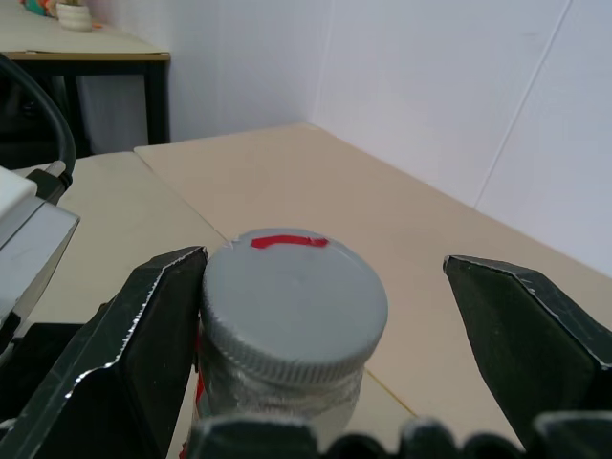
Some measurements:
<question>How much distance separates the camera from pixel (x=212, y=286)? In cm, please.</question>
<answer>Around 7.6 cm</answer>
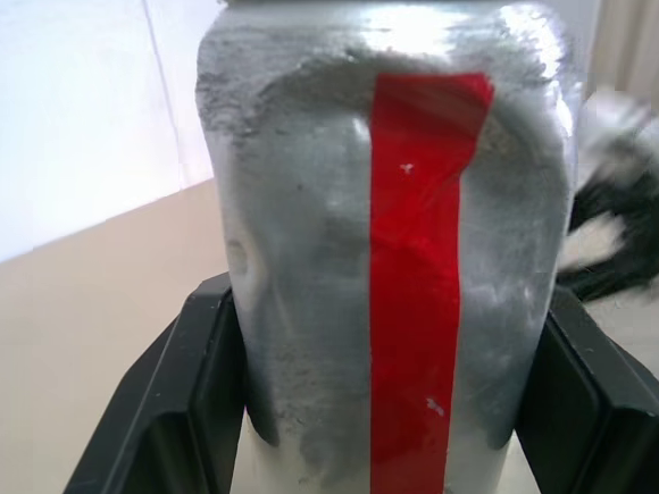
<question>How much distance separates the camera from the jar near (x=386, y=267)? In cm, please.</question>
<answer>Around 5.7 cm</answer>
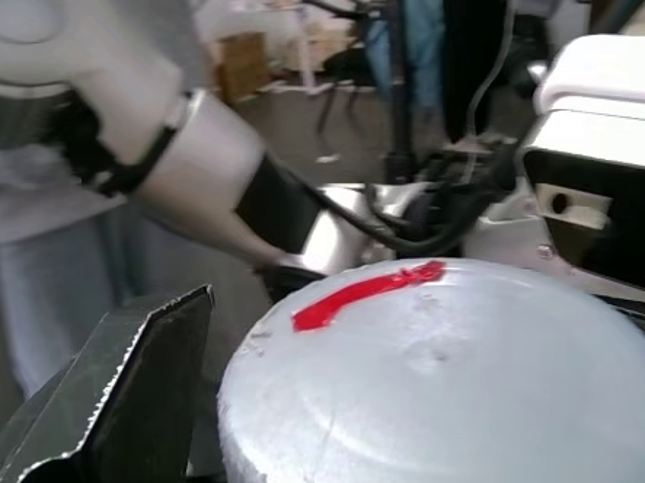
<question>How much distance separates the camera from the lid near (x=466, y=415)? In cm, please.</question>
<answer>Around 6.4 cm</answer>
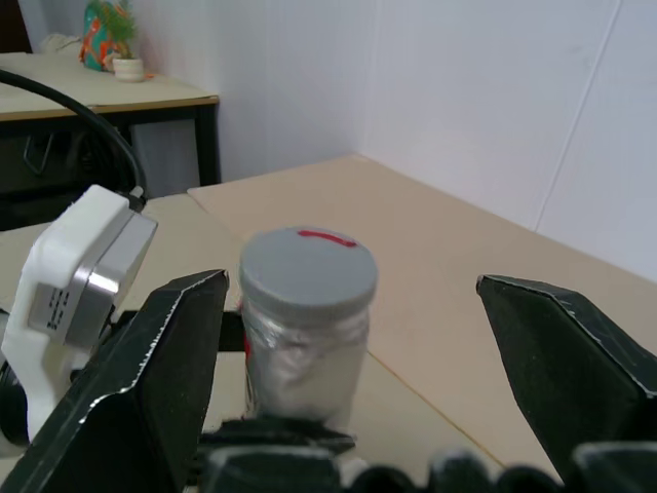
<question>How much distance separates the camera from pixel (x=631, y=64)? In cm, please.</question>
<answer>Around 49.6 cm</answer>
